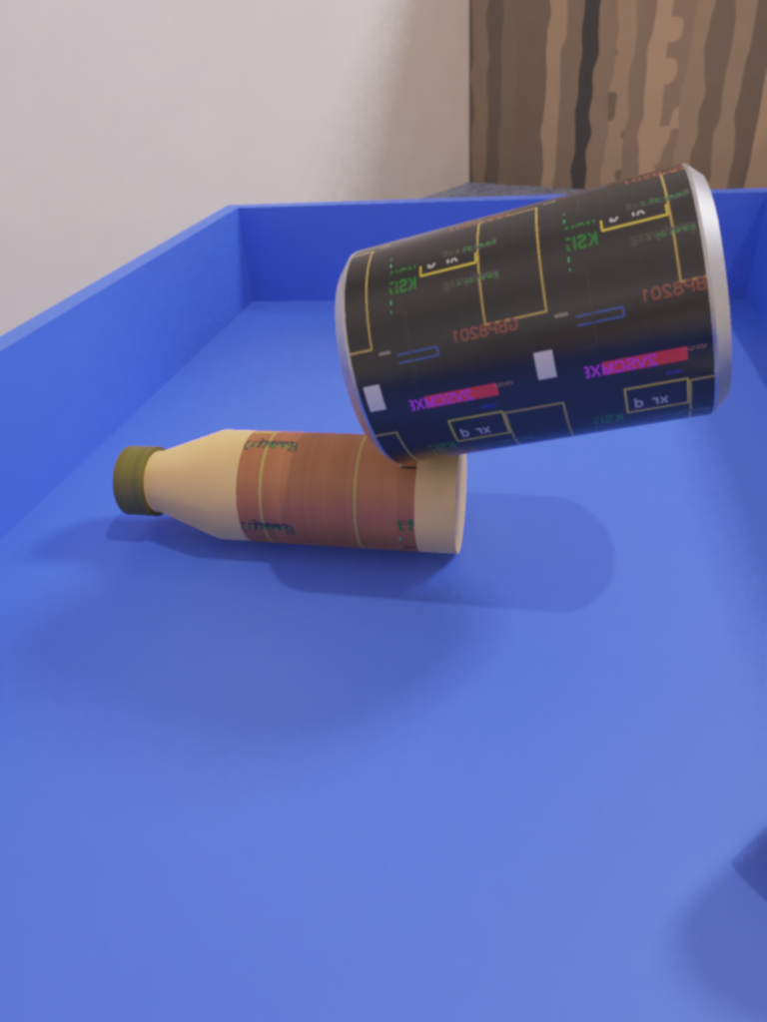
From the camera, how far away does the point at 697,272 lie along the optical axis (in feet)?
0.619

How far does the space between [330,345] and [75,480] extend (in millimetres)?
204

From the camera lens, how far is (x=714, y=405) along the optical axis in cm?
21.3

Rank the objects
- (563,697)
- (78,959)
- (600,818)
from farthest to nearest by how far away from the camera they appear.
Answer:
1. (563,697)
2. (600,818)
3. (78,959)

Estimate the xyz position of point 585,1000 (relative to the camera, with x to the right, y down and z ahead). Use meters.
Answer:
(0.044, 0.106, 0.158)

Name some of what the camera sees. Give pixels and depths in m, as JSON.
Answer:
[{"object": "can", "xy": [540, 321], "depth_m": 0.202}]

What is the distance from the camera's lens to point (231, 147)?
26.91 inches

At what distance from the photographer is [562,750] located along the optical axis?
21.2cm

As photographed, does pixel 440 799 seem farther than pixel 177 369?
No

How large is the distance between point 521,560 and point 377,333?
0.116 meters

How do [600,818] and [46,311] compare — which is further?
[46,311]

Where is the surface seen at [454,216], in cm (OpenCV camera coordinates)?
(5.2, -21.5, 53.1)

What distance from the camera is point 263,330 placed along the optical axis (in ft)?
1.754

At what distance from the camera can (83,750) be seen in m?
0.224

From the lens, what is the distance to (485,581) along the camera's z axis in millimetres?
279

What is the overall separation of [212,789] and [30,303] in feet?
1.646

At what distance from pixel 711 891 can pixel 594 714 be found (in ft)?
0.188

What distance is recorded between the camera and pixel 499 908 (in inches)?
6.91
